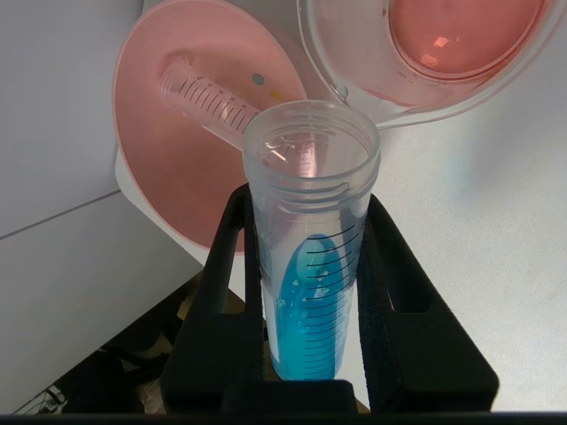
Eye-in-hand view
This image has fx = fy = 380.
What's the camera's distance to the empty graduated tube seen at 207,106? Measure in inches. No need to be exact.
10 inches
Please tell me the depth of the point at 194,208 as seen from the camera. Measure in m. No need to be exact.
0.28 metres
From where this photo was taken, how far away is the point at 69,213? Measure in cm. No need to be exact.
39 centimetres
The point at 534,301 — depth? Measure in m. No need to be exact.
0.24 metres
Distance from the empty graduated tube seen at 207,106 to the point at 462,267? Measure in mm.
197 millimetres
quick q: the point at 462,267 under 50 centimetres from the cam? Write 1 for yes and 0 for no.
1
